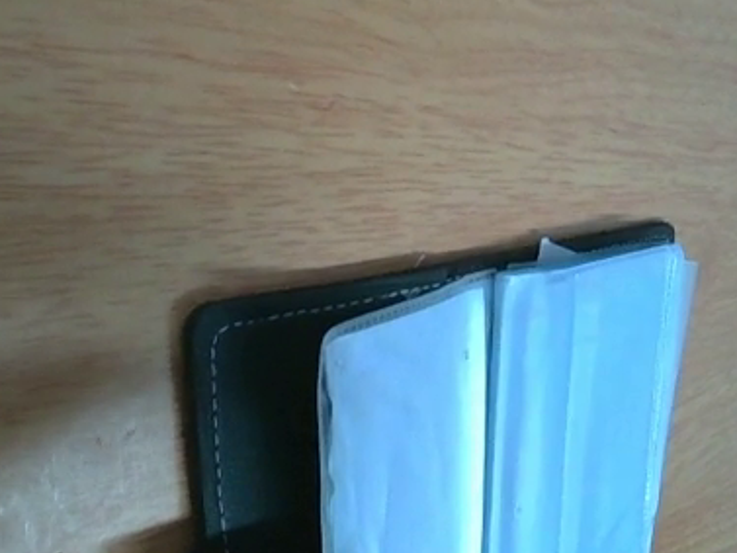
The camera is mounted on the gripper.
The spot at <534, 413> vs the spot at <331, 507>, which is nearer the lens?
The spot at <331, 507>
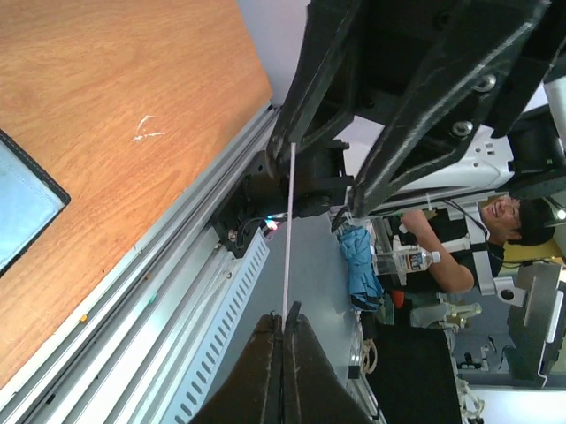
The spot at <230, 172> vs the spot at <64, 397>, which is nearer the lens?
The spot at <64, 397>
